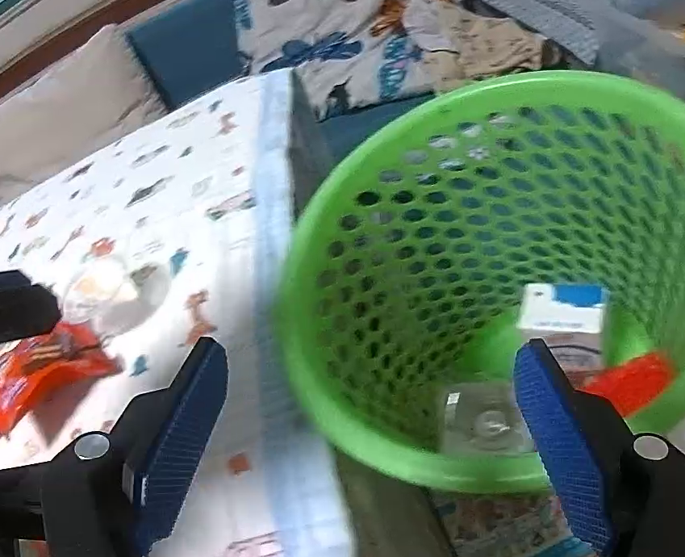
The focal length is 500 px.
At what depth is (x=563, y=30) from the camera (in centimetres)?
81.9

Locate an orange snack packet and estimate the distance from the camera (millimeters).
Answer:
(36, 366), 298 millimeters

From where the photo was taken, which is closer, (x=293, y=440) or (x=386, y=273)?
(x=293, y=440)

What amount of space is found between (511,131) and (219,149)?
0.30 metres

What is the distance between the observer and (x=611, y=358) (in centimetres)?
39.3

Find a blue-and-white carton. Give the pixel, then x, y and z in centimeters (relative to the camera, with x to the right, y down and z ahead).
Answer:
(565,309), at (16.3, 2.6, 34.2)

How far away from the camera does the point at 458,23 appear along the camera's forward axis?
998mm

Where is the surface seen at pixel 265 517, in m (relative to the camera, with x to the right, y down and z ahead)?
(-0.037, 0.115, 0.216)

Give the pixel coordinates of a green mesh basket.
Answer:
(302, 261)

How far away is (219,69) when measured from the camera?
123.2 cm

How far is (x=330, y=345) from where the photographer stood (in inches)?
11.35

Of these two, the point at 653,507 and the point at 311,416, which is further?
the point at 311,416

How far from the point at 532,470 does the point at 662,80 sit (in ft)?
2.03

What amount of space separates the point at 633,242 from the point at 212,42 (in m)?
1.20

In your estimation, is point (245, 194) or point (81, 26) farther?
point (81, 26)

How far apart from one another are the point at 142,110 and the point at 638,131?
47.67 inches

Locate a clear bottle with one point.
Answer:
(479,419)

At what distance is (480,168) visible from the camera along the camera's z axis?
1.183ft

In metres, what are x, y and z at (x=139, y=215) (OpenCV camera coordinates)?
(-0.199, -0.057, 0.456)

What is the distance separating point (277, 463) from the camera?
0.23 m

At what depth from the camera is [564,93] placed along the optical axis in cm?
29.1
